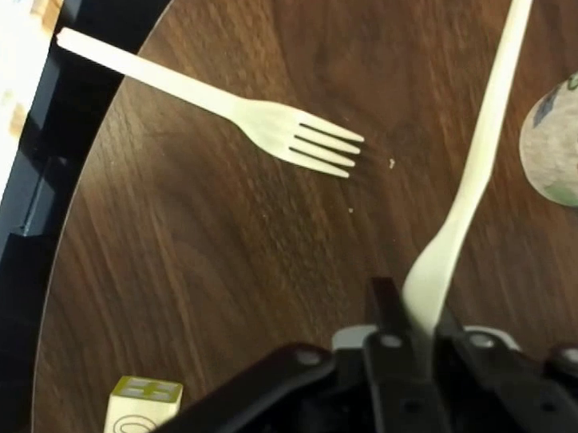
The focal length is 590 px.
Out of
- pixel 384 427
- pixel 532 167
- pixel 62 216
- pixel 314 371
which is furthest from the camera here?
pixel 62 216

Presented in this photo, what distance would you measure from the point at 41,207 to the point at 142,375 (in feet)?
1.495

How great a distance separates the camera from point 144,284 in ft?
0.917

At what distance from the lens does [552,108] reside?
0.238 meters

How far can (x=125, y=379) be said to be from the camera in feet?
0.905

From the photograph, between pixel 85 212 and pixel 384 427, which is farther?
pixel 85 212

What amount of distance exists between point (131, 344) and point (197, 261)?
51 millimetres

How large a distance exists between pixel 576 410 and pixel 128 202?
0.224m

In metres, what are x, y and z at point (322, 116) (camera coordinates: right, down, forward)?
(0.016, -0.047, 0.279)

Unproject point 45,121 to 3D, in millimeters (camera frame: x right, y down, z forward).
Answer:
(-246, -96, 604)

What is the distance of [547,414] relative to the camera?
0.305 feet

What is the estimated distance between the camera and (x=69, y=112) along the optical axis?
26.88 inches

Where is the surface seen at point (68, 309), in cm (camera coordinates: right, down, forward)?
(-10.5, 4.5, 27.9)

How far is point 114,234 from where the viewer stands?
0.278m

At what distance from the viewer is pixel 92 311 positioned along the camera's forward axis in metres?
0.279

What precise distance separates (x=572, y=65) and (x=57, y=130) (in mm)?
544

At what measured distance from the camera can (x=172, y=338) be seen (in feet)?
0.922

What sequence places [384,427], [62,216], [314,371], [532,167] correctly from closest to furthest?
[384,427] → [314,371] → [532,167] → [62,216]

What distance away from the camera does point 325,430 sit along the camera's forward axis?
0.397 ft

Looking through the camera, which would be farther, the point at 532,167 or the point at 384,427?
the point at 532,167

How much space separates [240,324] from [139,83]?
0.404 feet

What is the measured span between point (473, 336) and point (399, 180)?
6.30 inches

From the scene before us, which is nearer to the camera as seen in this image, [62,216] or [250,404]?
[250,404]
